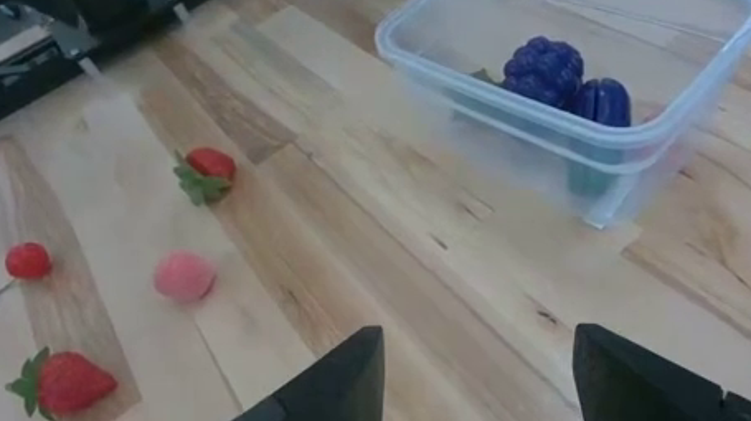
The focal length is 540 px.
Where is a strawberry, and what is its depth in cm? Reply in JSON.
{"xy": [61, 382], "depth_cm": 28.3}
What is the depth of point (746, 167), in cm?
29.4
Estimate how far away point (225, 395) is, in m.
0.283
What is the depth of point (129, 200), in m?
0.401
